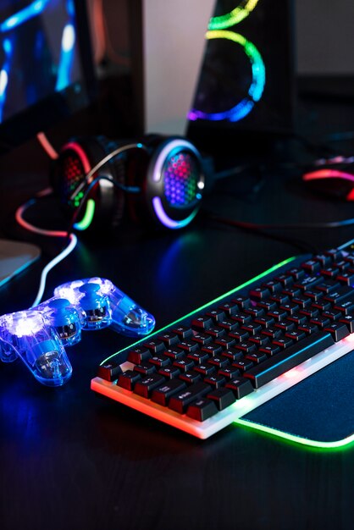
**Depth to the transparent game controller at [107, 306], please. Report lengths in cm.**
108.1

**Please determine how far apart the spacebar key at [289, 358] and the gaming headset at [129, 180] are. Report lengths in cm.**
37.9

**How far back from the lens is the point at [199, 385]? Report lengths in cm.**
95.1

**For this image, determine the depth of the spacebar key. Report lengths in cm.**
98.5

**So how far away from us is the gaming headset in this picture? Report lengths in cm.**
128.7

**Depth of the point at [59, 308] from the viewer? Report lengths in cm.**
104.2

**Can you measure the transparent game controller at [107, 306] to the point at [59, 308]? Report lengths in cm.**
5.7

**Which sits further from the lens, the point at [17, 93] or the point at [262, 12]?**
point at [262, 12]

